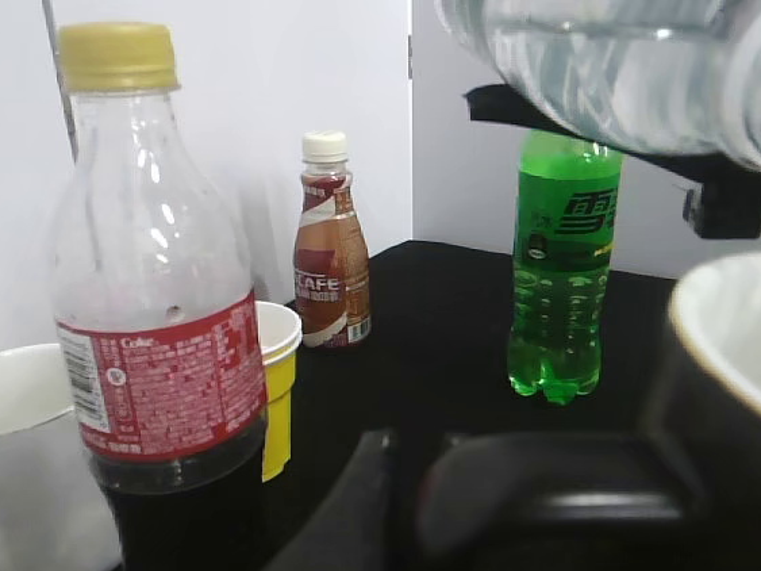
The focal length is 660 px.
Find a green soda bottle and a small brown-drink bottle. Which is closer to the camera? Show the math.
Green soda bottle: pixel (564, 271), depth ≈ 37.8 cm
Small brown-drink bottle: pixel (331, 264), depth ≈ 48.3 cm
Compare the depths: 37.8 < 48.3
Answer: green soda bottle
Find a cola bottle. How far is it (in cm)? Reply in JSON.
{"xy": [160, 340], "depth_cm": 19.6}
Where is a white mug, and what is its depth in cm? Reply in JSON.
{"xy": [23, 462], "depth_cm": 27.5}
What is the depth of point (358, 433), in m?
0.407
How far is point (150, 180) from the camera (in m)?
0.200
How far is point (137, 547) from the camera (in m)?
0.231
